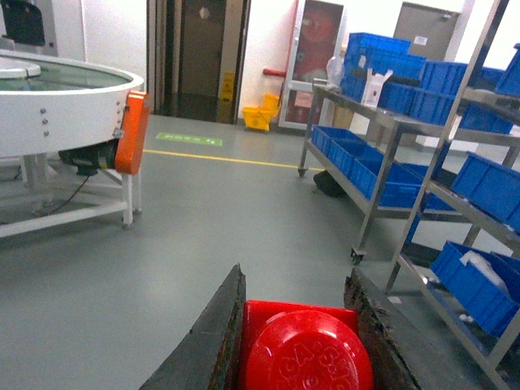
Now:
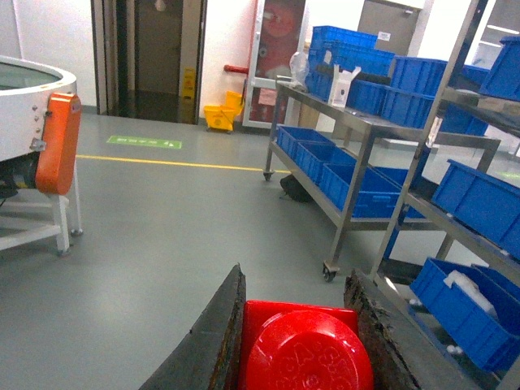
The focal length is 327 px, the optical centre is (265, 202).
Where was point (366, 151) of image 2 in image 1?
[393, 145]
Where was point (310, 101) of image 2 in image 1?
[344, 101]
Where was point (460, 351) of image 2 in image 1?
[471, 319]
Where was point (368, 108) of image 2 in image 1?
[398, 108]
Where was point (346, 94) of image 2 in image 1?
[378, 95]
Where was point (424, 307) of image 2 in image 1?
[442, 284]
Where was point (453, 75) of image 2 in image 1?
[473, 76]
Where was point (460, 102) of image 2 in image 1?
[478, 101]
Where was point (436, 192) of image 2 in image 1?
[455, 181]
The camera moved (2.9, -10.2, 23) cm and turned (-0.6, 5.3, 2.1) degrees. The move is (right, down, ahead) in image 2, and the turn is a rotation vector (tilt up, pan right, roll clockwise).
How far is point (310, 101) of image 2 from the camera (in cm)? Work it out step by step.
Match in image 1: (344, 101)
Lens distortion: small
Corrected for the turn = (344, 101) rotated by (0.6, -5.3, -2.1) degrees = (309, 97)
Shift in y = 97 - 101 = -4 px, too small to triangulate
Depth by eye ~ 224.4 cm
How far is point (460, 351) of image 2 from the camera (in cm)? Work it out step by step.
Match in image 1: (471, 319)
Lens distortion: small
Corrected for the turn = (471, 319) rotated by (0.6, -5.3, -2.1) degrees = (434, 303)
Shift in y = 303 - 351 = -48 px
Pixels from centre = 303 - 202 = 101 px
Depth = (focal length * move down - pixels from centre * move ahead) / shift = (327 * (-10.2) - 101 * 23) / (-48) = (-3335.4 - 2323) / (-48) = -5658.4 / (-48) = 117.9 cm
